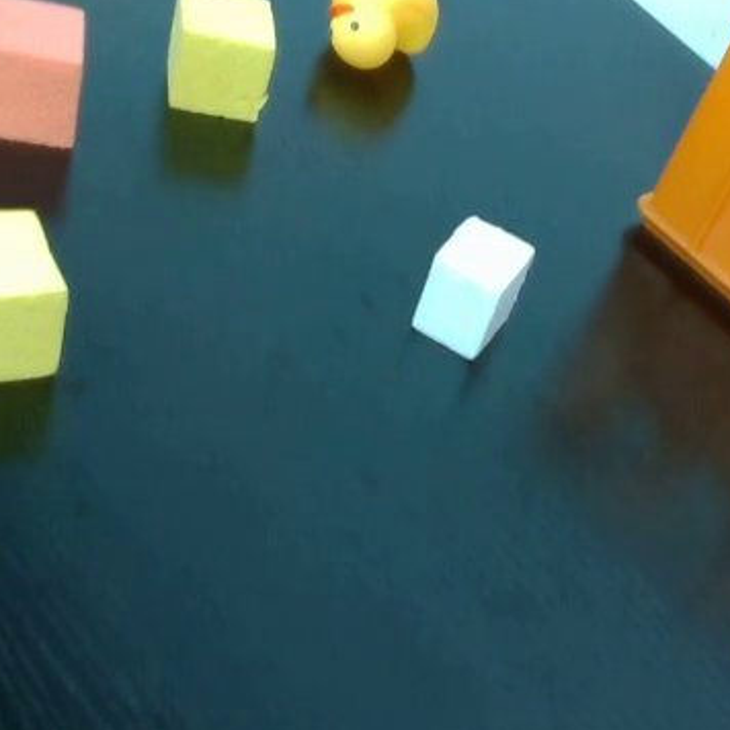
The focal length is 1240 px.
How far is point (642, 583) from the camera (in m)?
0.410
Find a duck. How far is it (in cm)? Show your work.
Pixel: (384, 3)
Endpoints: (331, 12), (437, 12)
Apparent span = 437 − 331 = 106 px
Actual span ≈ 5.0 cm
Depth = focal length × actual span / apparent span = 1240 × 5.0 / 106 = 58.5 cm
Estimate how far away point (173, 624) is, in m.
0.338
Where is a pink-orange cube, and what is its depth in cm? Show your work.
Pixel: (29, 42)
Endpoints: (17, 140), (34, 0)
Apparent span = √((34 − 17)² + (140 − 0)²) = 141 px
Actual span ≈ 4.8 cm
Depth = focal length × actual span / apparent span = 1240 × 4.8 / 141 = 42.2 cm
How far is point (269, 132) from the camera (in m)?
0.498
